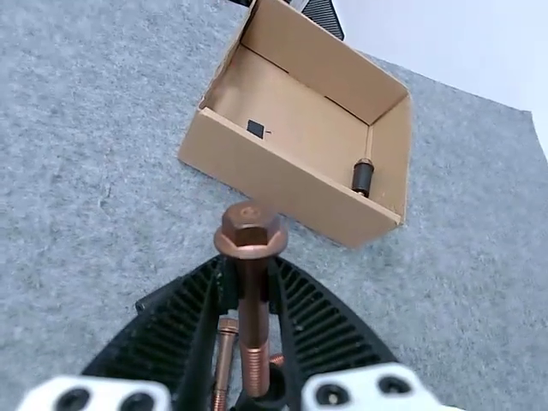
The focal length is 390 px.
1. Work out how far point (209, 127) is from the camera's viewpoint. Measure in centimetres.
27.9 centimetres
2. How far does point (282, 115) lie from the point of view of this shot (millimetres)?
398 millimetres
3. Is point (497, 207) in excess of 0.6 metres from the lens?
no
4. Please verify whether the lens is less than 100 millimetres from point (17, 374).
no
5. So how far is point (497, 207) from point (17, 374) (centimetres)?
53.4 centimetres
